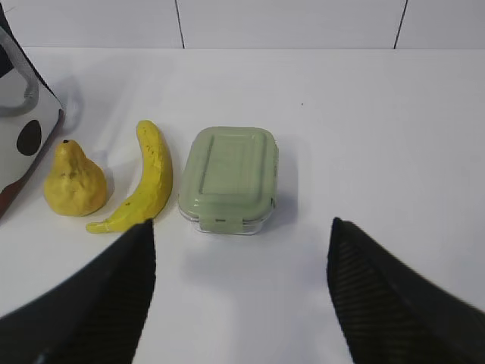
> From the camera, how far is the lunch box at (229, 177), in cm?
That's 41.0 centimetres.
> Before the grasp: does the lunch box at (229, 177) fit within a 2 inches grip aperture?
no
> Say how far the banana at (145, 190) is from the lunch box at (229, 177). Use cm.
Somewhere around 10.3 centimetres.
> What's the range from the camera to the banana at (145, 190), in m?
0.434 metres or so.
